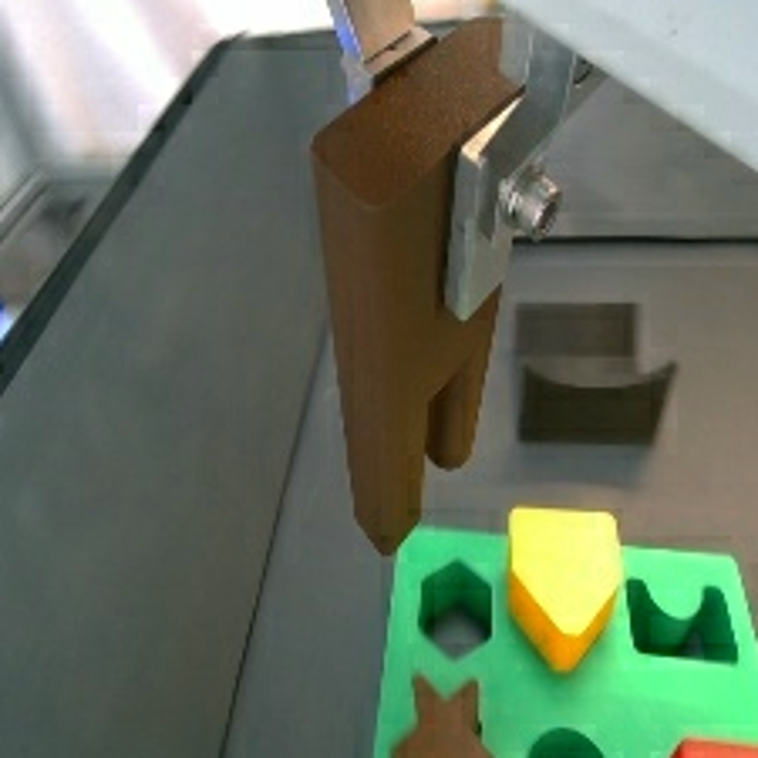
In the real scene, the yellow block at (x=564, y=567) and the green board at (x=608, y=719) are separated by 2.8 inches, point to point.
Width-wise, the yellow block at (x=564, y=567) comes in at 2.3 inches.
